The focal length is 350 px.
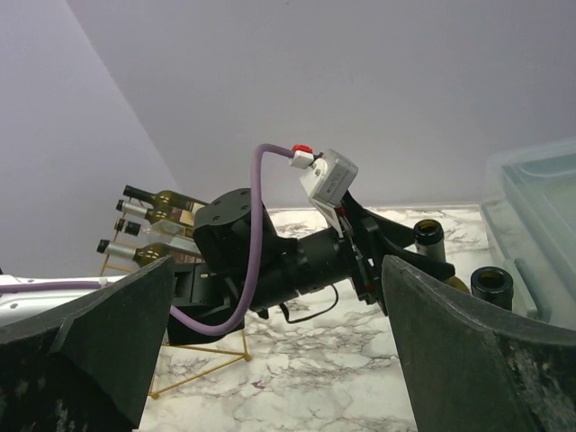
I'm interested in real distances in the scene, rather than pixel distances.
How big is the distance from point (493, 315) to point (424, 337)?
2.4 centimetres

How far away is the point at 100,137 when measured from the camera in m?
0.946

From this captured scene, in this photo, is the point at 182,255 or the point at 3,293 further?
the point at 182,255

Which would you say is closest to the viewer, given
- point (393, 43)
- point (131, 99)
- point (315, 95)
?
point (393, 43)

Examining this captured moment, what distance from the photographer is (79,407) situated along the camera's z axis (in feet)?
0.275

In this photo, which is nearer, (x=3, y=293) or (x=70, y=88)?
(x=3, y=293)

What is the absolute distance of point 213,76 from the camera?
863 mm

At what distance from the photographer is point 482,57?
2.027 feet

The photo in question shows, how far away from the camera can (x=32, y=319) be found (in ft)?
0.286

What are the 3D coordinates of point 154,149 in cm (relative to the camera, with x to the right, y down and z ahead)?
(-42.5, -21.4, 109.6)

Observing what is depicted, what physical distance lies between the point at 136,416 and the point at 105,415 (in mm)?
20

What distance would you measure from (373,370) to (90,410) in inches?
21.05

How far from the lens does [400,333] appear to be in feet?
0.401

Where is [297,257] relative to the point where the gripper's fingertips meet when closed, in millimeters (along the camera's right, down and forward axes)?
(12, 17, 179)

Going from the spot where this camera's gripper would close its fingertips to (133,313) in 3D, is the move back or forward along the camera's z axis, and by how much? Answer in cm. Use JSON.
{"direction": "back", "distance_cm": 3.8}

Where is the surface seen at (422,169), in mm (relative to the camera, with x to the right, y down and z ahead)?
(299, -111, 799)

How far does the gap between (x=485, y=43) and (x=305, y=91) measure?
0.359 m

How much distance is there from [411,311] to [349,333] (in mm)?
545

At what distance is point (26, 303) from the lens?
319 mm

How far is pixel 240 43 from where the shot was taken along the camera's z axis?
30.82 inches

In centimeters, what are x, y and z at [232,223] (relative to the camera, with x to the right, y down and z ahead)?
(-4.9, 0.4, 30.1)

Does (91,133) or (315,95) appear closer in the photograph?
(315,95)

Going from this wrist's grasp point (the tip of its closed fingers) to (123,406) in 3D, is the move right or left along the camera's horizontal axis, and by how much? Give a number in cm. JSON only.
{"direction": "left", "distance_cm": 4.4}

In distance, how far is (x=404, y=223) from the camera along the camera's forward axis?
0.812 metres

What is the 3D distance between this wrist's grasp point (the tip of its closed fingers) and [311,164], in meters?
0.198

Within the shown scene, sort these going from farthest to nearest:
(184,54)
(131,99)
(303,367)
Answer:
(131,99) → (184,54) → (303,367)

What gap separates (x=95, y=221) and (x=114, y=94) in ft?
1.196
